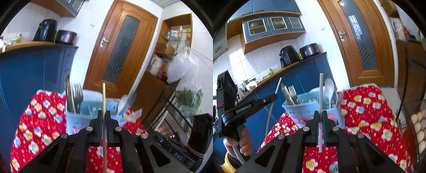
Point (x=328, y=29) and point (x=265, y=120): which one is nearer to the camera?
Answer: point (x=265, y=120)
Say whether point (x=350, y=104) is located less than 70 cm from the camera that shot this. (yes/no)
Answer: yes
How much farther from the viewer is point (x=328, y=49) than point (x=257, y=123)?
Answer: 77.1 cm
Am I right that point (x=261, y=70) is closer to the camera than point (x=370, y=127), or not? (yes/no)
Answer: no
